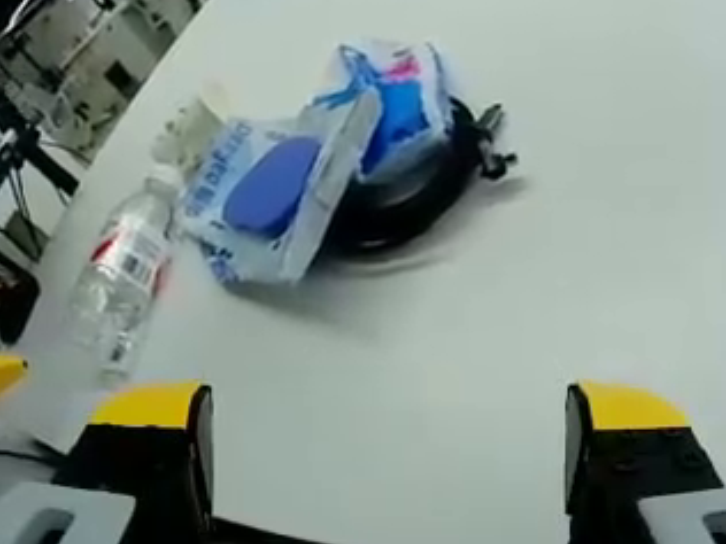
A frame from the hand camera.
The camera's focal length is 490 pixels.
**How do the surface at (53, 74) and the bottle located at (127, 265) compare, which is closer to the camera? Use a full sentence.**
The nearer to the camera, of the surface at (53, 74) and the bottle located at (127, 265), is the bottle located at (127, 265).

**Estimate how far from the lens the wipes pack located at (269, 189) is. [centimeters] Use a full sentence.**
In camera coordinates, the wipes pack located at (269, 189) has a depth of 29.8 cm.

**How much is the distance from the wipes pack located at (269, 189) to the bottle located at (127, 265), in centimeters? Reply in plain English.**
Straight-line distance, the wipes pack located at (269, 189) to the bottle located at (127, 265): 13.5 cm.

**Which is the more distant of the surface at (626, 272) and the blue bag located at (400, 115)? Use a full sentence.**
When the surface at (626, 272) and the blue bag located at (400, 115) are compared by camera distance, the farther is the blue bag located at (400, 115).

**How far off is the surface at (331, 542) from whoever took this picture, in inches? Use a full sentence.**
Relative to the camera, the surface at (331, 542) sits at a depth of 7.3 in.

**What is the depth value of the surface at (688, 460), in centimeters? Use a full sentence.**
The depth of the surface at (688, 460) is 7.1 cm.

